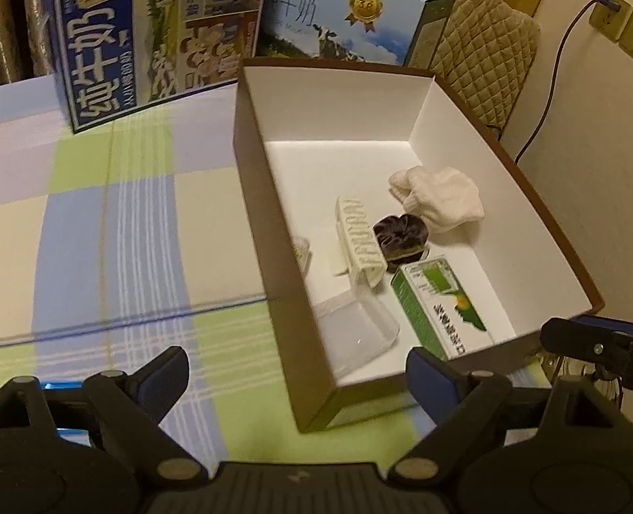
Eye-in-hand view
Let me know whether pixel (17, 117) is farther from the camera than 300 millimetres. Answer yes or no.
yes
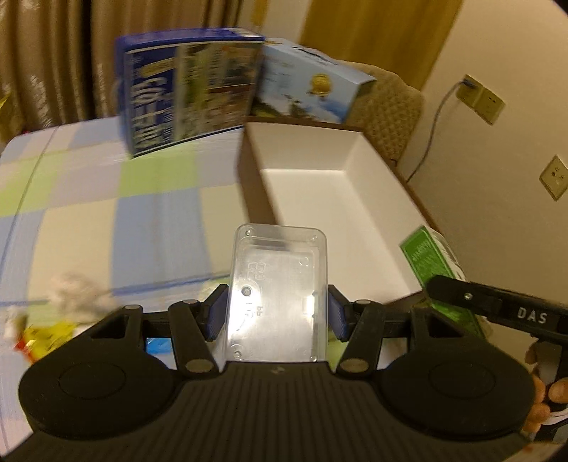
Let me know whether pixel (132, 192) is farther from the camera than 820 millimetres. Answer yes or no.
no
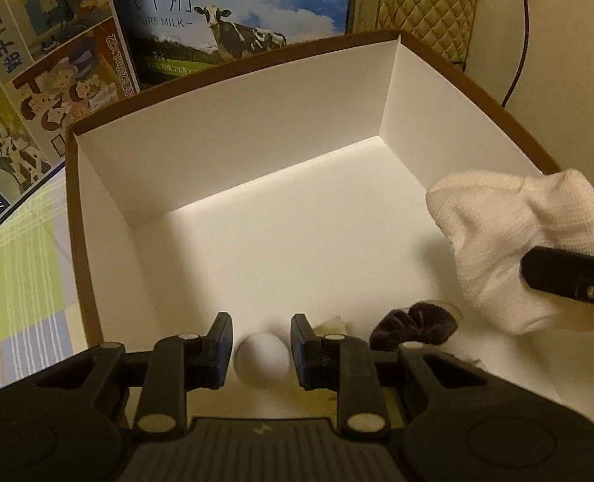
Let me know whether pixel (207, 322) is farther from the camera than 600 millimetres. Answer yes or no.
no
